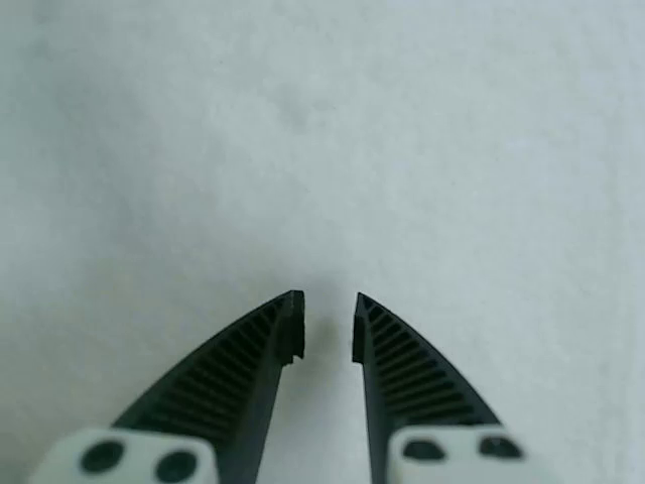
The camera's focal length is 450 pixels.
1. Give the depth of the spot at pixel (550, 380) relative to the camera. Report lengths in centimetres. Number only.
14.5
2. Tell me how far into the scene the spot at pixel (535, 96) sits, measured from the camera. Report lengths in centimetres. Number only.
15.0
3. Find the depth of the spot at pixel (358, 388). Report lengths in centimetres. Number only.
14.8
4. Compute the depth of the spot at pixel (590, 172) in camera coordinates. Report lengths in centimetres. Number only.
14.9
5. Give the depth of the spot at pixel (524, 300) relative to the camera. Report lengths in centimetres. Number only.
14.7
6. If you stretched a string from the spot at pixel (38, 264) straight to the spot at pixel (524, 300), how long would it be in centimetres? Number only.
15.7
